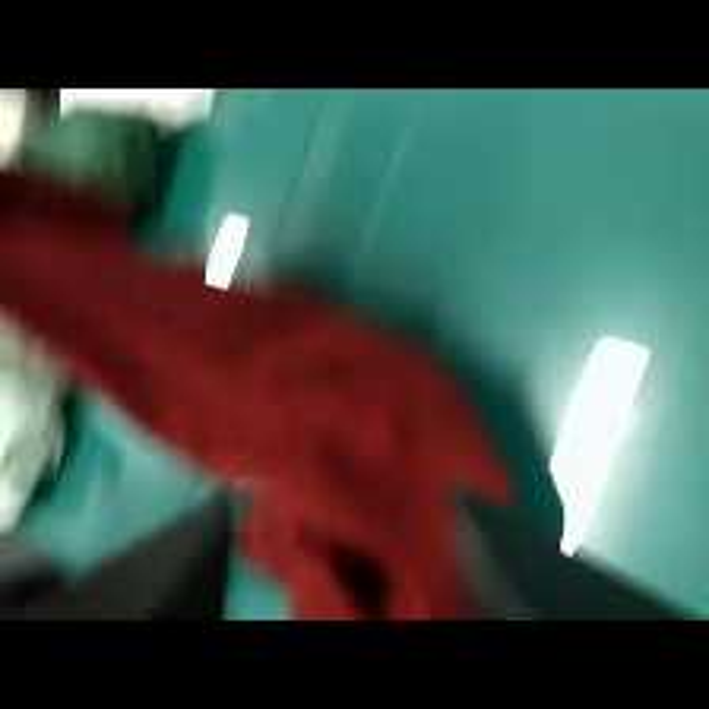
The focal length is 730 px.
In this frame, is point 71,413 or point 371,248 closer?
point 371,248

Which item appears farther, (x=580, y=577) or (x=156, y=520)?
(x=156, y=520)

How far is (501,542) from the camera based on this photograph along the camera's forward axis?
0.443ft

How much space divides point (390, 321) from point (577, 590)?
0.406 meters

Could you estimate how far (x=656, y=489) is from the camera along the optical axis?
0.395 m

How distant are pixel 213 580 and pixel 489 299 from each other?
1.220ft

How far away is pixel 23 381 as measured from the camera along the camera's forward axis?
759 millimetres

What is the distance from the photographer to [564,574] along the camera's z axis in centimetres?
12.0

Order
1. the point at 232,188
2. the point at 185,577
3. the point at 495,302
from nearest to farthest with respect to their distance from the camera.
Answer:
the point at 185,577 < the point at 495,302 < the point at 232,188

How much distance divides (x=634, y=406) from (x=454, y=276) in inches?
5.68

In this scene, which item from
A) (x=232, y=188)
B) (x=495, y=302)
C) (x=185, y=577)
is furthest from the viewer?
(x=232, y=188)

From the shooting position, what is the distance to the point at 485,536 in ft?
0.462

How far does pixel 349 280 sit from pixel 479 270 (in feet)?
0.349

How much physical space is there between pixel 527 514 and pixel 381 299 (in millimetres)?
182

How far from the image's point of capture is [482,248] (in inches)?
18.66

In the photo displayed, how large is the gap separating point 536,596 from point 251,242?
534 millimetres

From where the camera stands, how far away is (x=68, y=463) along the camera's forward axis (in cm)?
77.7

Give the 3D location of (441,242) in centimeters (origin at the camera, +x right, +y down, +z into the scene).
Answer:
(9.1, -10.4, 49.5)

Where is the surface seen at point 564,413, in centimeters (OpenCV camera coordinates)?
(15.2, 1.1, 42.9)

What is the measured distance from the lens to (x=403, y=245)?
515 millimetres

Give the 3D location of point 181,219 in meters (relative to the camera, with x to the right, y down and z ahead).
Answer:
(-0.118, -0.163, 0.681)

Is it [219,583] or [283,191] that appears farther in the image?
[283,191]

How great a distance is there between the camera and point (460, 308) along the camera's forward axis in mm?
480
